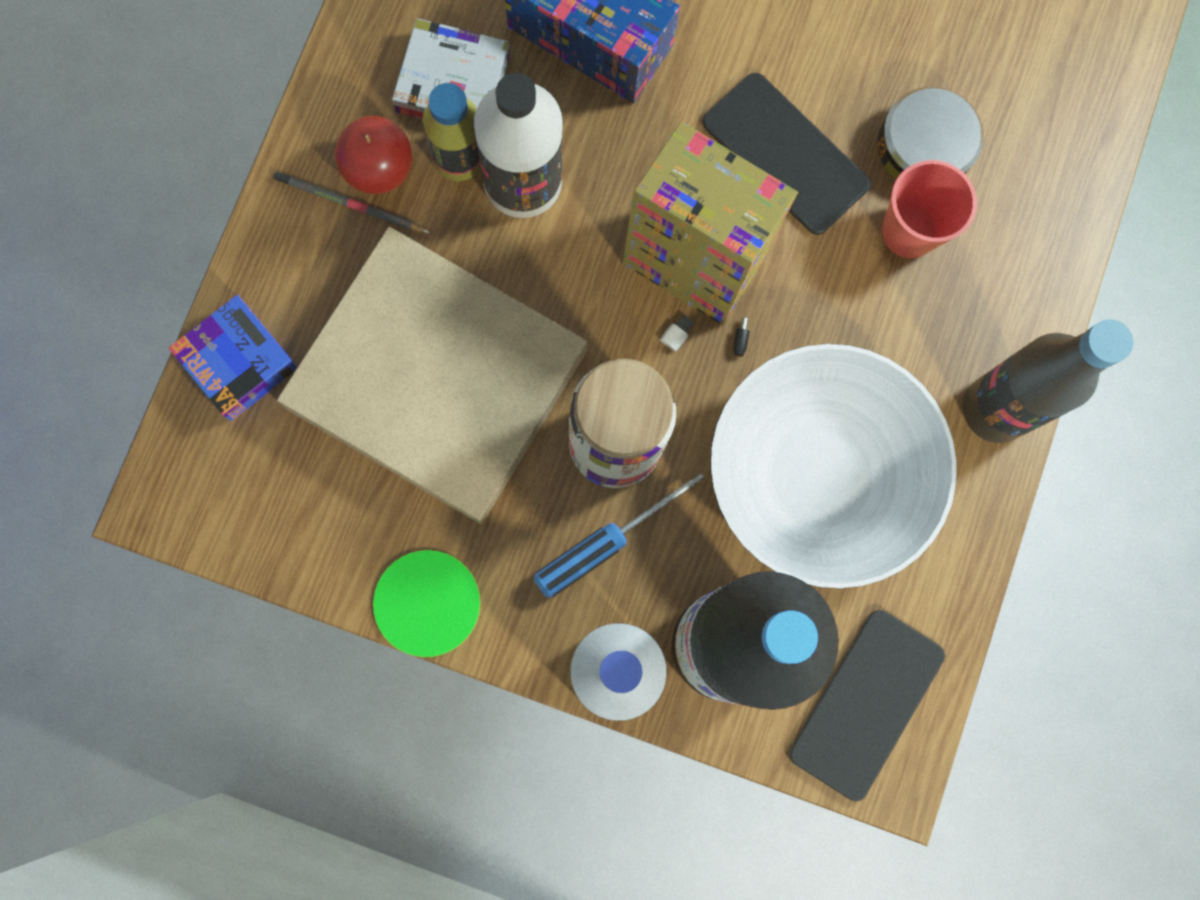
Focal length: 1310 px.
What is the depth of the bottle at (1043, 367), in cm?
96.2
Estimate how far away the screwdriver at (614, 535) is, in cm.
107.1
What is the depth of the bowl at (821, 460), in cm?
103.2
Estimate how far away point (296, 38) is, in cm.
211.7
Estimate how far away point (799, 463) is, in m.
1.087
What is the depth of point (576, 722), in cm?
195.2
